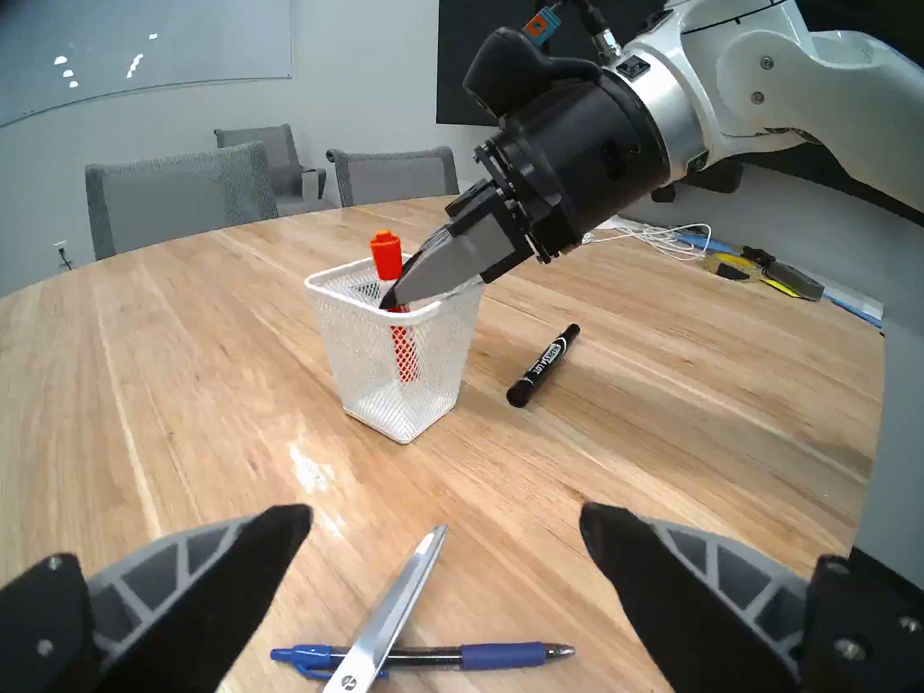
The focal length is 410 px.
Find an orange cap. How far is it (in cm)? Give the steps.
Pixel: (387, 244)
Opposite edges: (383, 229), (388, 280)
Apparent size = √((388 − 383)² + (280 − 229)²) = 51 px
True size ≈ 3.0 cm
Distance from the camera = focal length × true size ÷ apparent size = 410 × 3.0 ÷ 51 = 24.1 cm
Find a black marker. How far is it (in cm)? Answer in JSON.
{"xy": [521, 392], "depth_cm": 34.1}
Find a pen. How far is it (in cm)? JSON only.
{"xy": [312, 660], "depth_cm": 17.0}
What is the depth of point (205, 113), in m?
1.904
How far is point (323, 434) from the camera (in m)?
0.309
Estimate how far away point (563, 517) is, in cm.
25.5
